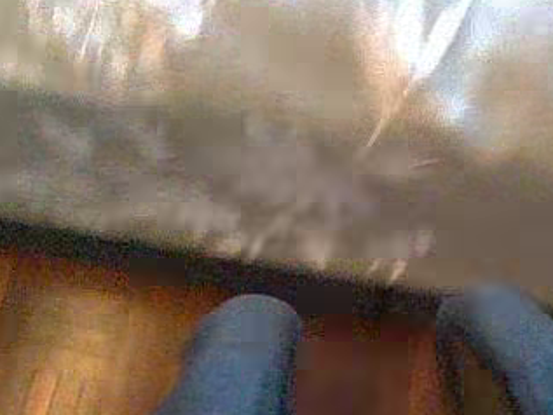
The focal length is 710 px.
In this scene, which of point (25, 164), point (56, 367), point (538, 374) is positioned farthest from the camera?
point (56, 367)

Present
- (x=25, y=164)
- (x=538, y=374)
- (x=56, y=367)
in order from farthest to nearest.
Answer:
1. (x=56, y=367)
2. (x=25, y=164)
3. (x=538, y=374)

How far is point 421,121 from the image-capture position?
0.338m

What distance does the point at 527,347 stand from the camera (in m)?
0.073

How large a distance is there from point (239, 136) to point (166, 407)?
323mm

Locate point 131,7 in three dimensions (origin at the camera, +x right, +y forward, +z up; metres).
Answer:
(-0.065, 0.336, 0.089)

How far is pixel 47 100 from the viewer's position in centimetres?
39.6

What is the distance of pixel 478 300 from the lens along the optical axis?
3.49 inches

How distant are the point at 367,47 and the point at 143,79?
11.4 cm

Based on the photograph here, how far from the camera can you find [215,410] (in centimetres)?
6.5

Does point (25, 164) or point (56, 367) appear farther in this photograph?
point (56, 367)

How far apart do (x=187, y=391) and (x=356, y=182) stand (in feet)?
1.081

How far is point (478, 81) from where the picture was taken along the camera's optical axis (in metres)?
0.315

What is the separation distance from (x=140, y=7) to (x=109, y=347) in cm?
45.4

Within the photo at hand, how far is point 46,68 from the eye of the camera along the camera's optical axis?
371 millimetres

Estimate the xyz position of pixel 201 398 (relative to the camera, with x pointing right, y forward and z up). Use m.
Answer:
(-0.007, 0.068, -0.019)

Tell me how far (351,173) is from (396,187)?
2.6 centimetres

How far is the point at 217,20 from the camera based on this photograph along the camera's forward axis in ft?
1.085

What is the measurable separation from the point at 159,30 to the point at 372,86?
0.330 ft

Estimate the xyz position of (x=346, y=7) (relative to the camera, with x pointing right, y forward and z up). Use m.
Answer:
(0.030, 0.315, 0.087)

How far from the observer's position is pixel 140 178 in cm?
44.7

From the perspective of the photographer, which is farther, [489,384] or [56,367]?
[56,367]
